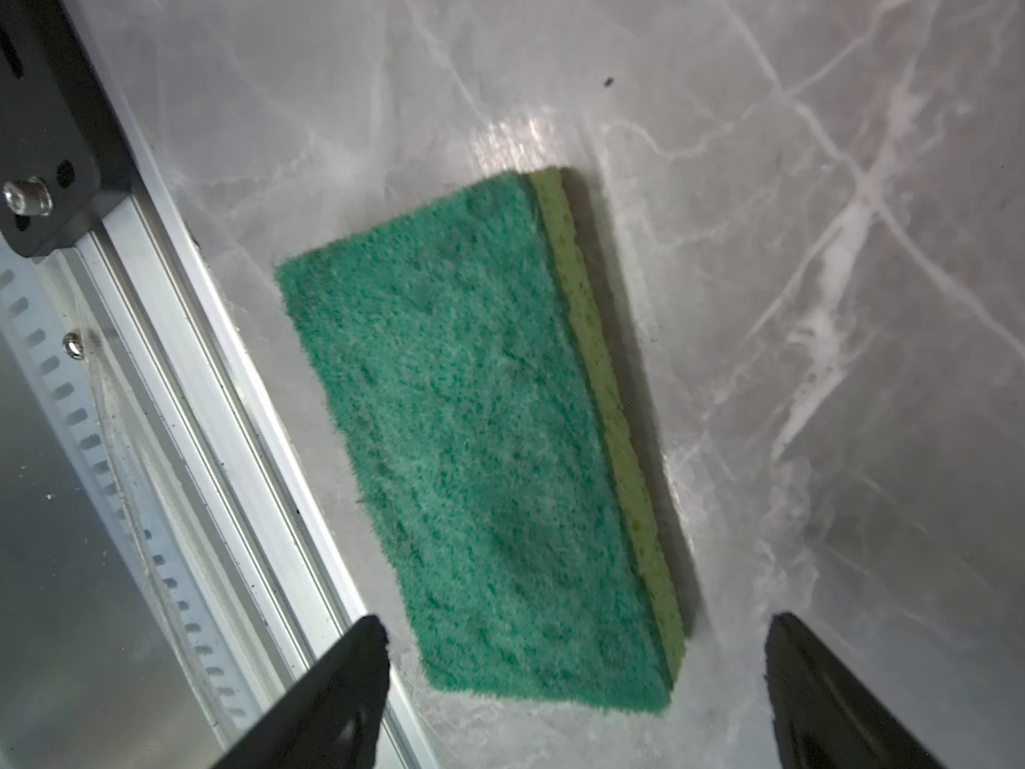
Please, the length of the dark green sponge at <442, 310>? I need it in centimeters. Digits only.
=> 11.3
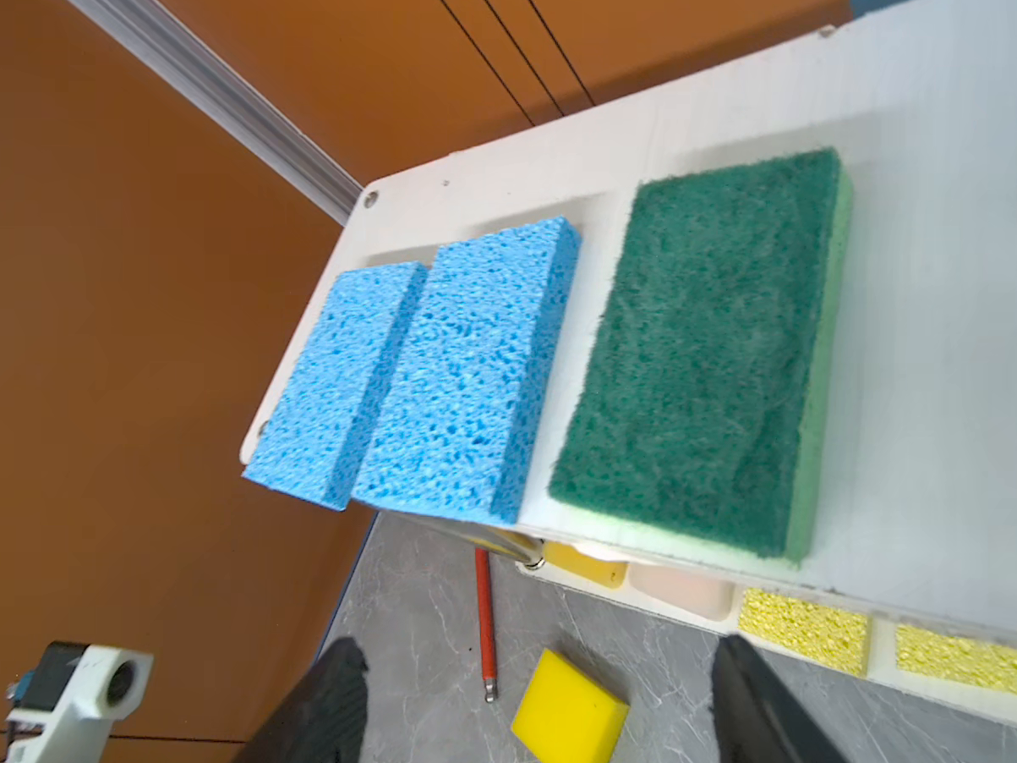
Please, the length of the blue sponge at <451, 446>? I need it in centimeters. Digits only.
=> 12.0
